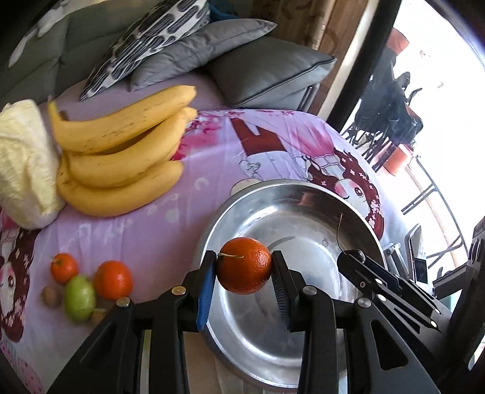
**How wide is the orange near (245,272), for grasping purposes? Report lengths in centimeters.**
3.2 centimetres

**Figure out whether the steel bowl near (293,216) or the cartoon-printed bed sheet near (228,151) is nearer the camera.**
The steel bowl

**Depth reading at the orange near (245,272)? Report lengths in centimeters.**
10.2 centimetres

